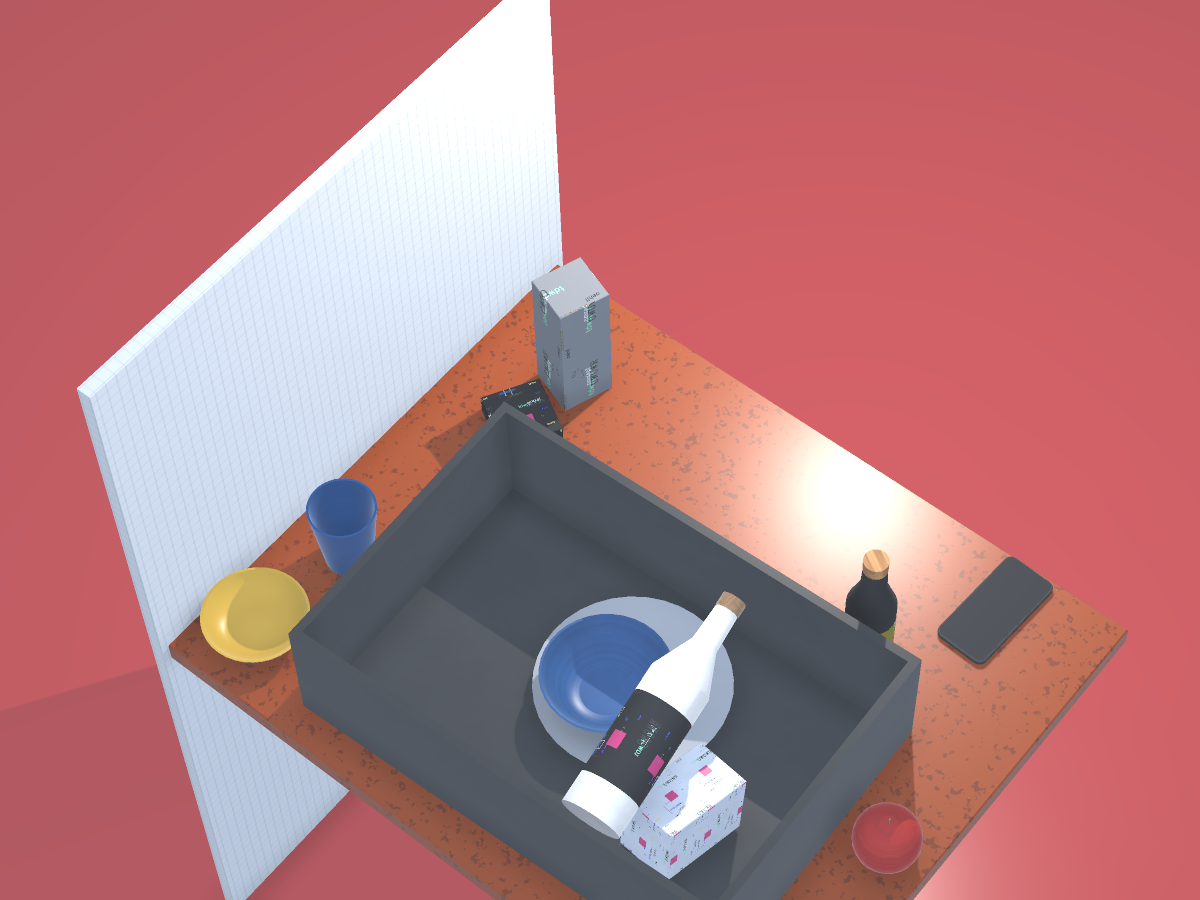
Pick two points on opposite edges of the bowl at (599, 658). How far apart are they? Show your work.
Actual span ≈ 14.6 cm
Endpoints: (557, 713), (631, 618)
Apparent span = √((631 - 557)² + (713 - 618)²) = 120 px
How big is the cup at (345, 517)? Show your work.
Actual span ≈ 9.8 cm
Endpoints: (329, 481), (361, 554)
Apparent span = √((361 - 329)² + (554 - 481)²) = 80 px
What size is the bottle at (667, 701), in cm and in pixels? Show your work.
Actual span ≈ 30.8 cm
Endpoints: (587, 823), (736, 597)
Apparent span = √((736 - 587)² + (823 - 597)²) = 271 px
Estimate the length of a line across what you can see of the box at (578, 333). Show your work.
Actual span ≈ 9.7 cm
Endpoints: (535, 336), (609, 331)
Apparent span = √((609 - 535)² + (336 - 331)²) = 74 px
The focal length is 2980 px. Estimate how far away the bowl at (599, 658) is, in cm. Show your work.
Depth = focal length · actual span / apparent span = 2980 · 14.6 / 120 = 362.6 cm
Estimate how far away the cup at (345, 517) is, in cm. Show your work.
Depth = focal length · actual span / apparent span = 2980 · 9.8 / 80 = 365.1 cm
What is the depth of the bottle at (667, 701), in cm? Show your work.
Depth = focal length · actual span / apparent span = 2980 · 30.8 / 271 = 338.7 cm
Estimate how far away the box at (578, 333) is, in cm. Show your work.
Depth = focal length · actual span / apparent span = 2980 · 9.7 / 74 = 390.6 cm
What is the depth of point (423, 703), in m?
3.536
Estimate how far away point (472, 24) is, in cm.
510.6
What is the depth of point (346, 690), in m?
3.410
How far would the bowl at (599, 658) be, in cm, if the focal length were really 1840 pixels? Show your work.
Depth = focal length · actual span / apparent span = 1840 · 14.6 / 120 = 223.9 cm
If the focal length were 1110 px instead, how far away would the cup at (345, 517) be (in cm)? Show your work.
Depth = focal length · actual span / apparent span = 1110 · 9.8 / 80 = 136.0 cm
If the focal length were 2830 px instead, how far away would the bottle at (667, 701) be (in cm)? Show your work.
Depth = focal length · actual span / apparent span = 2830 · 30.8 / 271 = 321.6 cm
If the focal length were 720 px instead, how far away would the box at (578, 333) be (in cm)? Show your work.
Depth = focal length · actual span / apparent span = 720 · 9.7 / 74 = 94.4 cm
